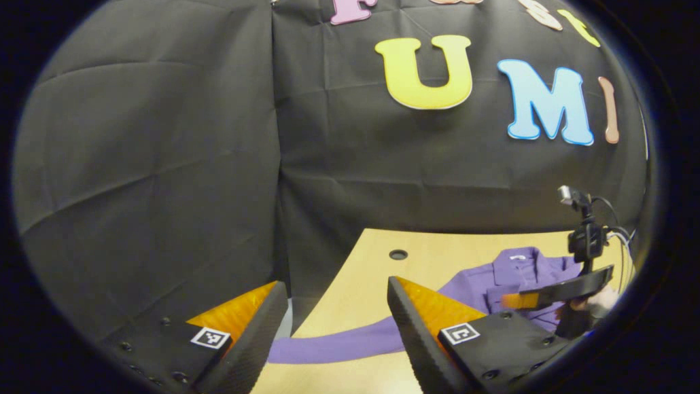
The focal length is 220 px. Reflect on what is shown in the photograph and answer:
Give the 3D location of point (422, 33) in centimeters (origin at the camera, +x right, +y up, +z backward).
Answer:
(29.8, 70.1, -57.3)

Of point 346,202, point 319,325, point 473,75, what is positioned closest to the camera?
point 319,325

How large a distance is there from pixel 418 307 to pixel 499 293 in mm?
459

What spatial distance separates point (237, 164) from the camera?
0.751m

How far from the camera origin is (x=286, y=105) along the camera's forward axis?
0.861 m

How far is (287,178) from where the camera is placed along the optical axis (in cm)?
95.4

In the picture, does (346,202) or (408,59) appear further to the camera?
(346,202)

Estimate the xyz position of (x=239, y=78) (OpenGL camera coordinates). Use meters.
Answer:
(-0.453, 0.559, -0.692)

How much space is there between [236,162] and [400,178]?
0.624m

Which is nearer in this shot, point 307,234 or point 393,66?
point 393,66

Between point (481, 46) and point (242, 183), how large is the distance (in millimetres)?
1115

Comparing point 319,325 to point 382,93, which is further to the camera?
point 382,93

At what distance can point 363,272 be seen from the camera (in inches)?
23.16

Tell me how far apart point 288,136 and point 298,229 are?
19.69 inches

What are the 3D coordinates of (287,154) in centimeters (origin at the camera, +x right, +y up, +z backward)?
(-28.0, 21.5, -92.5)

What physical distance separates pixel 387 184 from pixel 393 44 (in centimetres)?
62.7

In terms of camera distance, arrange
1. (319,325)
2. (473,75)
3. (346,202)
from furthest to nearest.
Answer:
(346,202)
(473,75)
(319,325)

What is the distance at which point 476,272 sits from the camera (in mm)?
502

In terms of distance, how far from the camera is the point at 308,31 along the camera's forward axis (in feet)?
2.382

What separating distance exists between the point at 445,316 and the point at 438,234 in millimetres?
730

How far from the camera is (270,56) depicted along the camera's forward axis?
834 millimetres

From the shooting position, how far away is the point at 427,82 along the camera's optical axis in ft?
2.117

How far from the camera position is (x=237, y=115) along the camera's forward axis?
721mm
